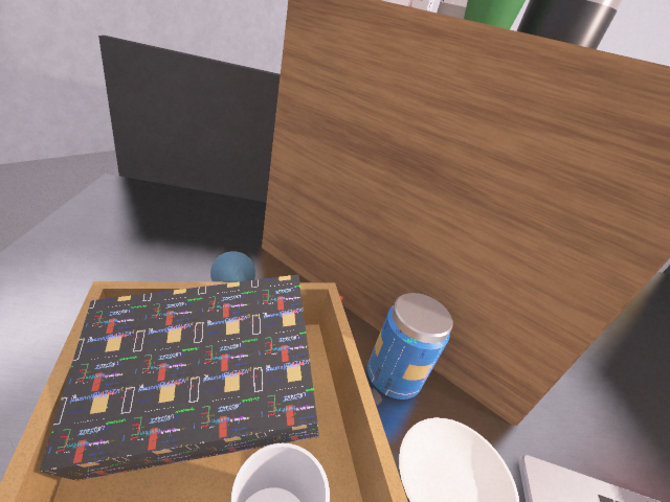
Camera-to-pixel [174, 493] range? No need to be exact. 33 centimeters
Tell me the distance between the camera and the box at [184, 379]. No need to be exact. 32 centimeters
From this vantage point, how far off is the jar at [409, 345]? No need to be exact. 41 centimeters
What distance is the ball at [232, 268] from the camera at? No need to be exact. 52 centimeters
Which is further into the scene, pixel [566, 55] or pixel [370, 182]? pixel [370, 182]
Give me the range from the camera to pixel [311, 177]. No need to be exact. 54 centimeters
